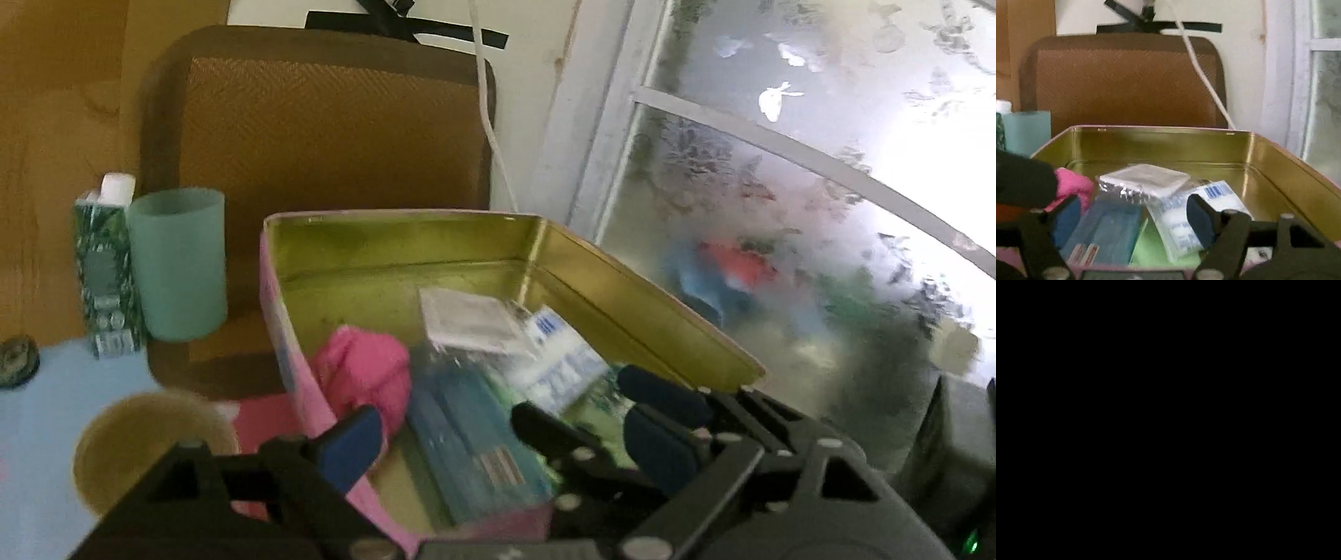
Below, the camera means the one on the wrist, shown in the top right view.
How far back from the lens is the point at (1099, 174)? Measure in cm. 37.1cm
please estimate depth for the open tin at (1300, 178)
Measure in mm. 273mm
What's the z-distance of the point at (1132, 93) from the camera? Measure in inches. 16.3in
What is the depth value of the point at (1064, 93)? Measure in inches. 15.5in
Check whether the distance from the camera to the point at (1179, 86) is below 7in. no
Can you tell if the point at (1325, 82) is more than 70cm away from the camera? no
